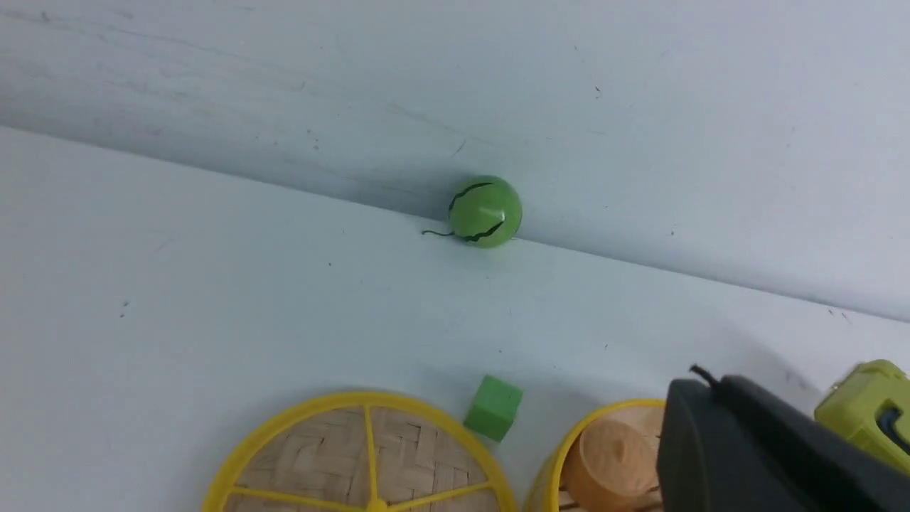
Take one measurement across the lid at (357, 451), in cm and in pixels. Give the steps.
Actual size ≈ 19.3 cm
Endpoints: (233, 451), (488, 451)
Apparent size = 488 − 233 = 255 px
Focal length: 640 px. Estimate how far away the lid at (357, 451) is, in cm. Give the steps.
Depth = focal length × actual size / apparent size = 640 × 19.3 / 255 = 48.4 cm
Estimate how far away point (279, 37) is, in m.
0.60
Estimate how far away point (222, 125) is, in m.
0.67
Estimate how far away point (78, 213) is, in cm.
59.8
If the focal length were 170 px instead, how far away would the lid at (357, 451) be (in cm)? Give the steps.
Depth = focal length × actual size / apparent size = 170 × 19.3 / 255 = 12.9 cm
